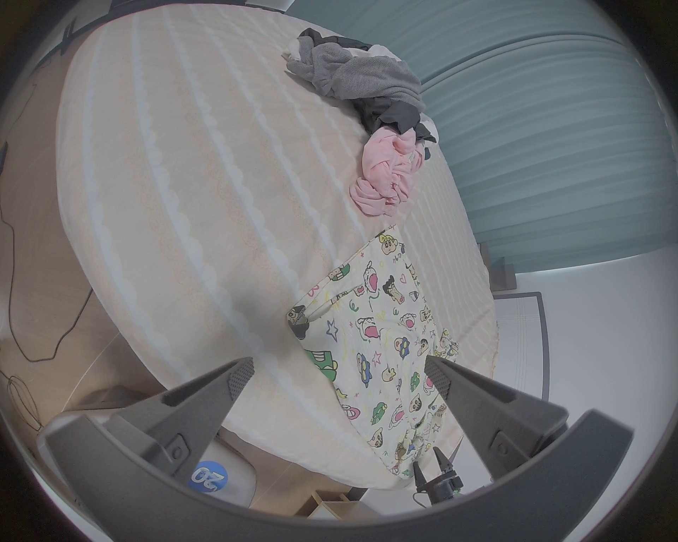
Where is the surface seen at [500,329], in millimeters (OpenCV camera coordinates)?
(1163, 414, 997)

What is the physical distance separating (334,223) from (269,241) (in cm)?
10.8

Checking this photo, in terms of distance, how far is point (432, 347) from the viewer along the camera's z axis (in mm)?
428

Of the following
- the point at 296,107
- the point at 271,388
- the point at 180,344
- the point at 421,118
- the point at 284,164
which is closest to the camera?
the point at 180,344

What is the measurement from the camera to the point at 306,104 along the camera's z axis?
0.265 m

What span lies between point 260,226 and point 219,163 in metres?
0.091

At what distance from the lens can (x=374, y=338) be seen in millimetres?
279

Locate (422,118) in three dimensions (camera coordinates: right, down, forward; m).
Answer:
(0.234, -0.427, 0.388)

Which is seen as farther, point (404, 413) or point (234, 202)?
point (404, 413)

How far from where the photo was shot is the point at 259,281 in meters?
0.189

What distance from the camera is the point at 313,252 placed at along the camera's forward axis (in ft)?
0.787

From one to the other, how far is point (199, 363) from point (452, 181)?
4.448 feet

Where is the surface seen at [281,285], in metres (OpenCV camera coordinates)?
(-0.065, 0.017, 0.206)

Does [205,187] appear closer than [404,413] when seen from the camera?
Yes

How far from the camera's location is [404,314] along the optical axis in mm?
356

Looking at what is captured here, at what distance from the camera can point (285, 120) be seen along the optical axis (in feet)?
0.763

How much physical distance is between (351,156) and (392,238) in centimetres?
18.1

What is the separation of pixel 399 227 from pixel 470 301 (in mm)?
668

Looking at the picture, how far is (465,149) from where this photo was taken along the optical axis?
0.997 metres

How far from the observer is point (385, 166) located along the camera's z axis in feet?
0.932

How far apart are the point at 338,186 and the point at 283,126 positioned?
0.131 metres

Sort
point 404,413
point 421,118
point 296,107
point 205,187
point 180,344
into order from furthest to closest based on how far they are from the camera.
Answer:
point 421,118, point 404,413, point 296,107, point 205,187, point 180,344

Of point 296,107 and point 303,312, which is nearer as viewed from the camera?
point 303,312
